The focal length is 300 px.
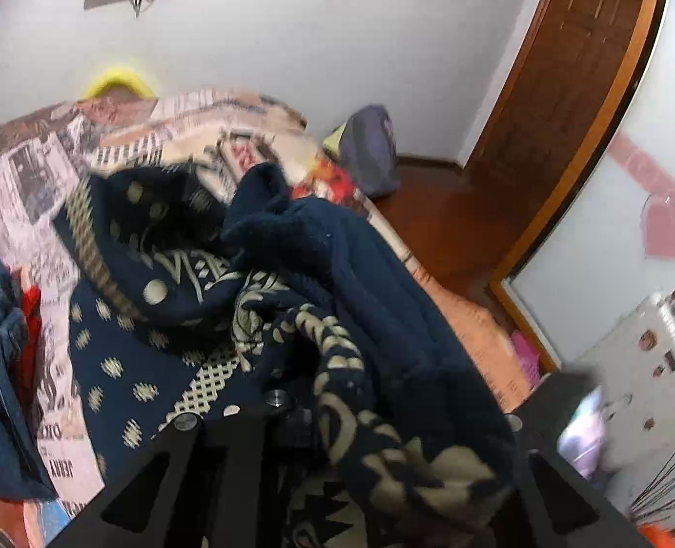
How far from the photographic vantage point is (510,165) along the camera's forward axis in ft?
5.074

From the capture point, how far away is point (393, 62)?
48.14 inches

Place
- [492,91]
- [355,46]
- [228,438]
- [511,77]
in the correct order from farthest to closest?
[492,91], [511,77], [355,46], [228,438]

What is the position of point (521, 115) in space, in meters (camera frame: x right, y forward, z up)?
(1.106, 1.376, 0.959)

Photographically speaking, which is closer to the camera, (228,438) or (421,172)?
(228,438)

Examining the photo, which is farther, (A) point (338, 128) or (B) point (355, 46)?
(A) point (338, 128)

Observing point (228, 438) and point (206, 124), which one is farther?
point (206, 124)

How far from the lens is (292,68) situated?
43.48 inches

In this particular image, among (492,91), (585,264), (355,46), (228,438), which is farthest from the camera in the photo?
(492,91)

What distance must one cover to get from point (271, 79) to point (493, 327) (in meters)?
1.311

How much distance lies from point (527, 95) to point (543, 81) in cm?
15.4

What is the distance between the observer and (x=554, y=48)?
99.5 centimetres

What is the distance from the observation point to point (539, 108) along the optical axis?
1246mm

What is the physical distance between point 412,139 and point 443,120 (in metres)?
0.254

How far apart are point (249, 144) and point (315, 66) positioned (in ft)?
3.313

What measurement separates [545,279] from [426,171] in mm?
1151

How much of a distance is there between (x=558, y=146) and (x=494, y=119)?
518 mm

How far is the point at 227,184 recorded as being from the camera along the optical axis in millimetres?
393

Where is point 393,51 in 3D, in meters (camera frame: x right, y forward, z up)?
(0.264, 1.168, 1.102)

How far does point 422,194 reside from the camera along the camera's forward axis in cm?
159.9

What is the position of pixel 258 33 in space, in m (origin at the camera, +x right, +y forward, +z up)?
(-0.342, 0.915, 0.989)

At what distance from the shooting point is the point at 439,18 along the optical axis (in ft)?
3.460

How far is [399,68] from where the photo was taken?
4.146 ft
